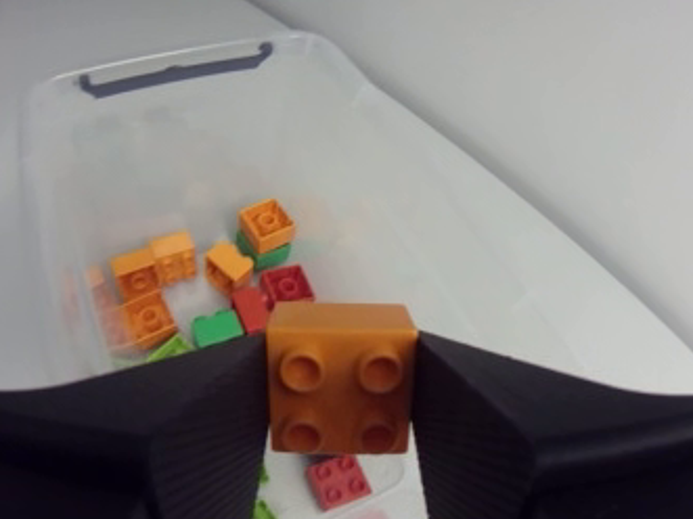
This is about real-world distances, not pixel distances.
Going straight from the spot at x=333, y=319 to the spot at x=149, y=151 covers 229 millimetres.
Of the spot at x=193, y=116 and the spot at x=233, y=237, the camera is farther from the spot at x=233, y=237.
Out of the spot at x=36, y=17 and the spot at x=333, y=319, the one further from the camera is the spot at x=36, y=17.
